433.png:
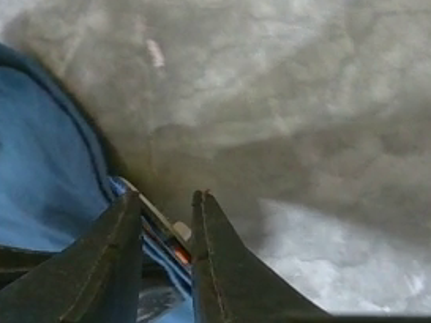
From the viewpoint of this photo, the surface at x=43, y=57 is 180 millimetres away.
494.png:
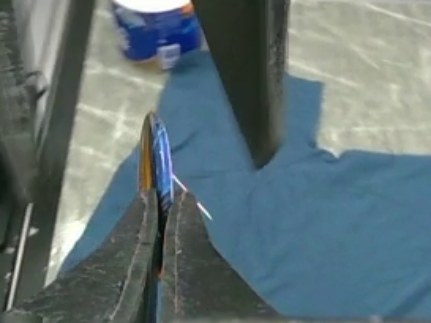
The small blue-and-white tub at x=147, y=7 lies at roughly 633 millimetres from the camera.
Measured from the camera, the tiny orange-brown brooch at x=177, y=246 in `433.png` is 177 millimetres away.
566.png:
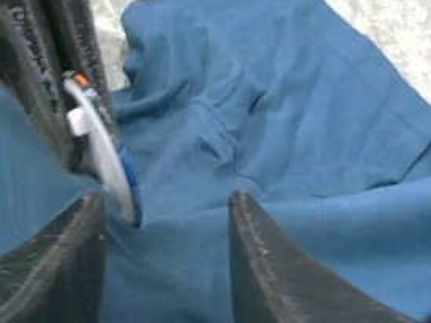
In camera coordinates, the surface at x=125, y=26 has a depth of 349 millimetres.
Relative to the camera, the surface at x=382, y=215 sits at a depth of 279 millimetres.
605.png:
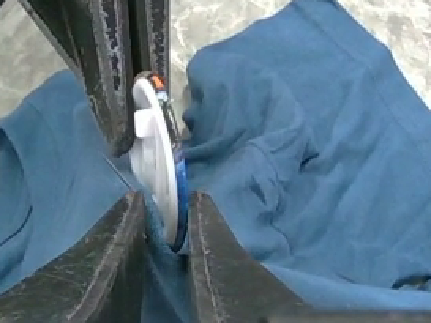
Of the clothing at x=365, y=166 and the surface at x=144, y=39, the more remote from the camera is the clothing at x=365, y=166.
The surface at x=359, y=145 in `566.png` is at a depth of 317 millimetres.
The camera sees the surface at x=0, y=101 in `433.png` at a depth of 192 millimetres.
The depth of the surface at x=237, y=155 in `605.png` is 303 millimetres.
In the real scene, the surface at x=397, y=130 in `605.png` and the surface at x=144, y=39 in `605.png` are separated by 208 millimetres, point to point.
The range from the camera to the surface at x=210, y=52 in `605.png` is 357 millimetres.
